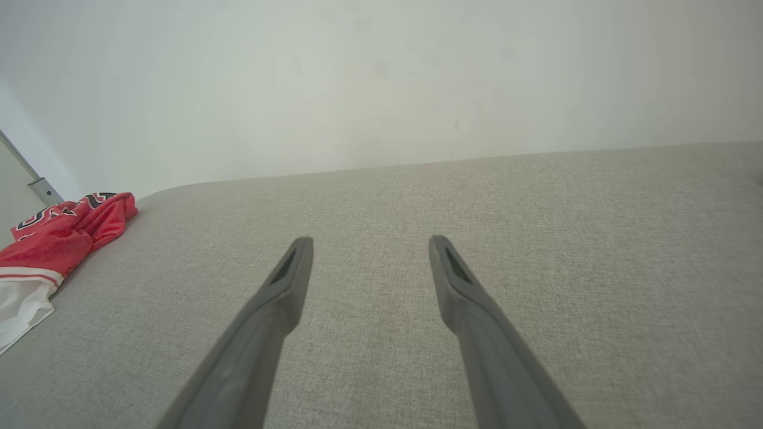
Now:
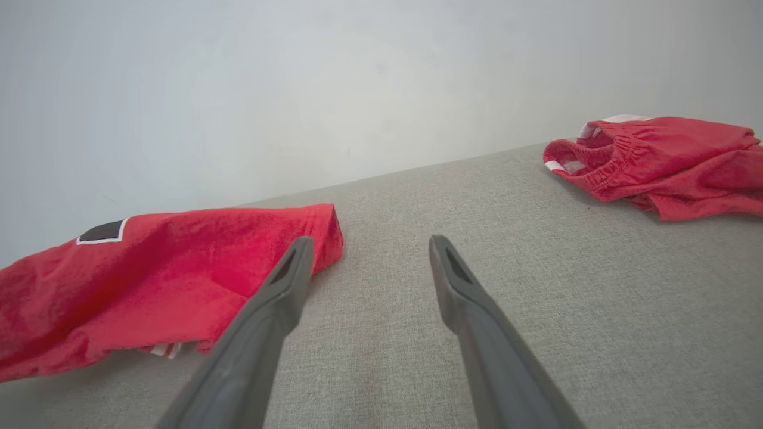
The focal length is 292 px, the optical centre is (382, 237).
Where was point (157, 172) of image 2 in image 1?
[250, 126]
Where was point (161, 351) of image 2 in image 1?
hidden
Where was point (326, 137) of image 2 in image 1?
[434, 103]
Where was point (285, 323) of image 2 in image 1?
on the gripper
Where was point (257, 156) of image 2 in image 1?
[353, 118]
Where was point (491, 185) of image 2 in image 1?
[686, 190]
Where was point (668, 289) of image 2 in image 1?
out of view
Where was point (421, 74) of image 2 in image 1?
[570, 32]
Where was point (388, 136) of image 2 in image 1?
[508, 107]
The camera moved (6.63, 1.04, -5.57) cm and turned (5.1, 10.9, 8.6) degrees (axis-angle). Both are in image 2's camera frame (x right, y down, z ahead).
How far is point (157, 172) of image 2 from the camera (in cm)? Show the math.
In image 1: (250, 126)
Lens distortion: small
With the camera's turn undone = (250, 126) rotated by (-5.1, -10.9, -8.6) degrees = (166, 171)
Disparity in x = 166 − 157 = 9 px, too small to triangulate
Depth by eye ≈ 59.2 cm
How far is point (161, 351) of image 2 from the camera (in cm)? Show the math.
In image 1: hidden, so can't triangulate
Depth by eye ≈ 19.8 cm
